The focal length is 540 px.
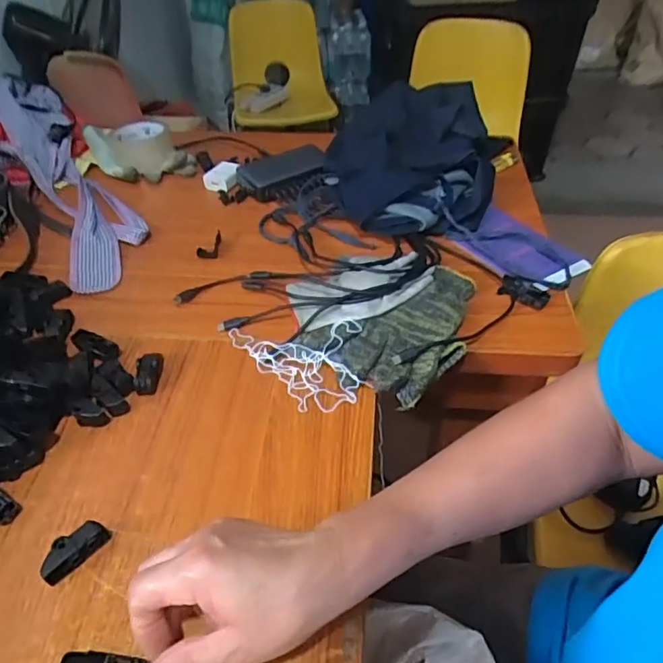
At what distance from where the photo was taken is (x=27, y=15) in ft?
4.195

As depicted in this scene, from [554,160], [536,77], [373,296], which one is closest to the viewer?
[373,296]

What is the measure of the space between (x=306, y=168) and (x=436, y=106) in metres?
0.224

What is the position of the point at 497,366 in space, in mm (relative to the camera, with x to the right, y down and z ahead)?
(165, 34, 533)

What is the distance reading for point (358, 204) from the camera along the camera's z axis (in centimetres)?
66.4

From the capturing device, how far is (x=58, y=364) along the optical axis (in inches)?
19.20

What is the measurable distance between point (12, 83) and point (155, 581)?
0.838 meters

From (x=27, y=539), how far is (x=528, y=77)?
1909 millimetres

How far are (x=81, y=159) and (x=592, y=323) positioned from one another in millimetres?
781

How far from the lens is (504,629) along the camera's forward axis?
40.6cm

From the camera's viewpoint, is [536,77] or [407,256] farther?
[536,77]

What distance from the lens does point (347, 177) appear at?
68.9 centimetres

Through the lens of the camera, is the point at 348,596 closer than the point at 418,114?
Yes

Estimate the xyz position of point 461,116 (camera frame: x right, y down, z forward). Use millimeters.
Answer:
(192, -318, 795)

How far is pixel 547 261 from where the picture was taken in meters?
0.627

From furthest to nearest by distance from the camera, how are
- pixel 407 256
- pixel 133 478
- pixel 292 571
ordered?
pixel 407 256, pixel 133 478, pixel 292 571

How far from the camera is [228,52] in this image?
2.165m

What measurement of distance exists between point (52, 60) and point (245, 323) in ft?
3.557

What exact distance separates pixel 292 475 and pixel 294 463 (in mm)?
11

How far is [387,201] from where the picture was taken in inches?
26.15

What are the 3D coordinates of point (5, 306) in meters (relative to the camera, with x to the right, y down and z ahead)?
(-0.323, -0.025, 0.534)

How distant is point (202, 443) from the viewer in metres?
0.449

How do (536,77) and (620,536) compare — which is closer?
(620,536)
